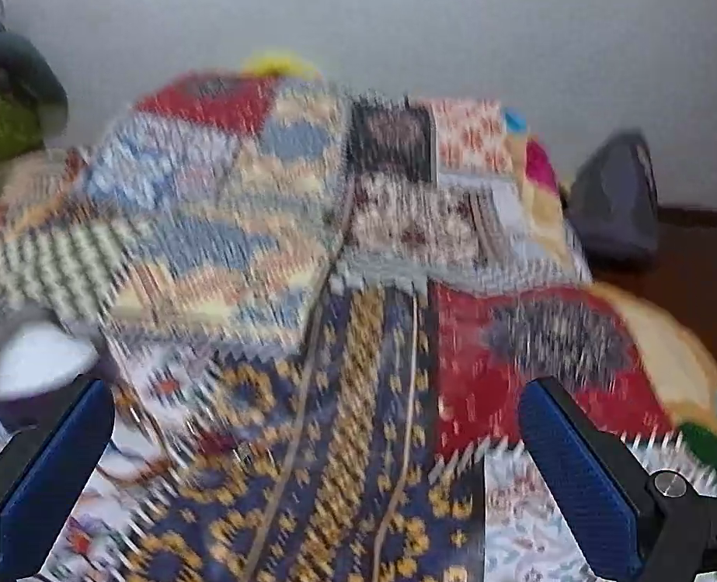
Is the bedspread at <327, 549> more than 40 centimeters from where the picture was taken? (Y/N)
N
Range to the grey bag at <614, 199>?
About 131.0 centimeters
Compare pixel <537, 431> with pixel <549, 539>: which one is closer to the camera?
Pixel <537, 431>
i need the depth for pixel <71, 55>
About 139.3 centimeters
